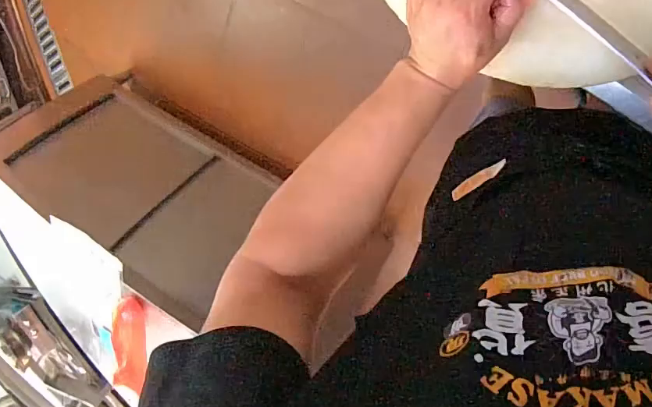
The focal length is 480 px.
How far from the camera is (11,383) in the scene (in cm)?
95.7

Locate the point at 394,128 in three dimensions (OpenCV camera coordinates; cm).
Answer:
(5.6, -6.3, 39.7)

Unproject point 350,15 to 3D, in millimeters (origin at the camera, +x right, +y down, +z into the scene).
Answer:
(55, -539, 1306)

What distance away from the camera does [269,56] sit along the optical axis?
1518 millimetres

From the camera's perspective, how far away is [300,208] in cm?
37.6

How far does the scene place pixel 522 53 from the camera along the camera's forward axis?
43.1 centimetres

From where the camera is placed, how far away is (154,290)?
1372 mm

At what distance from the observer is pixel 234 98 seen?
1.668 meters

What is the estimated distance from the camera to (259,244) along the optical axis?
0.371 metres

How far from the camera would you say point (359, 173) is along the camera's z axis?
38.5 cm

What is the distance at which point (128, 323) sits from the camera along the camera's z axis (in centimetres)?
111.5
